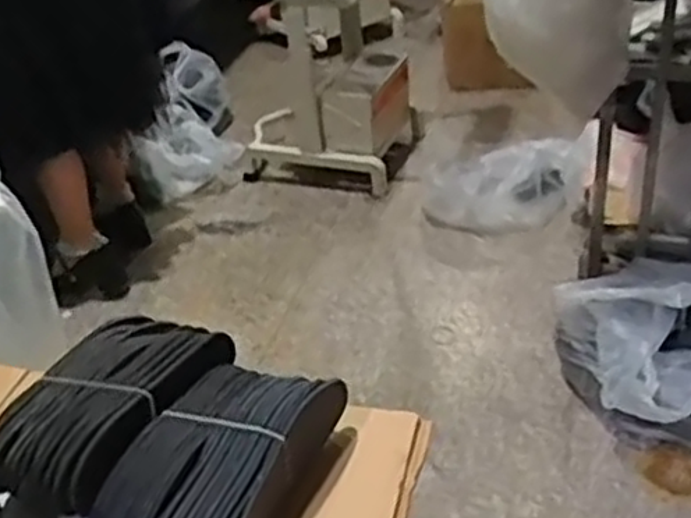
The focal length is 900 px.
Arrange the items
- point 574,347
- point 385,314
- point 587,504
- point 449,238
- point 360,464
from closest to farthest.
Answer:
point 360,464 → point 587,504 → point 574,347 → point 385,314 → point 449,238

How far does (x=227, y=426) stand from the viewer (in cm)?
68.7

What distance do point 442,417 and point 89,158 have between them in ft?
3.501

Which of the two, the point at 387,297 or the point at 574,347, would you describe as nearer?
the point at 574,347

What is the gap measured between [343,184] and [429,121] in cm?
43.1

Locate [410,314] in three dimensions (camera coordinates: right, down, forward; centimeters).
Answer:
(14.5, 12.3, 200.1)

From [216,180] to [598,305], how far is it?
1.358 meters

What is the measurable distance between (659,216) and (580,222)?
441mm

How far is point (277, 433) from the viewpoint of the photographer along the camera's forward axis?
2.228 feet

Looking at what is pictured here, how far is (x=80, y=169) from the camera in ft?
6.556

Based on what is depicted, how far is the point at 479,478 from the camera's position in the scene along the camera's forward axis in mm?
1539

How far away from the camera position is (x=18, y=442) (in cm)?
69.9

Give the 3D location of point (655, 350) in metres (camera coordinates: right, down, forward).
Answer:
(0.538, 0.158, 1.532)

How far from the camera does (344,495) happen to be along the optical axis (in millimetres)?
769

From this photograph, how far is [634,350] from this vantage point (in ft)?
5.058

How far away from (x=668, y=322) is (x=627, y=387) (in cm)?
17.1

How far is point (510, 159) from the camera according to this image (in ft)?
8.136

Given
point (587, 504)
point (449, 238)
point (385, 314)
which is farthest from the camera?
point (449, 238)

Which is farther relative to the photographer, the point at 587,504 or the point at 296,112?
the point at 296,112

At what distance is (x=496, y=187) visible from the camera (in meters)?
2.387

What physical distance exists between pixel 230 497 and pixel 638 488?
1.046 meters

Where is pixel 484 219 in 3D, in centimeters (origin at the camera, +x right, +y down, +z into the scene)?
(36.1, -10.3, 232.8)

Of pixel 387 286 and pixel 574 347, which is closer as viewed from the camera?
pixel 574 347
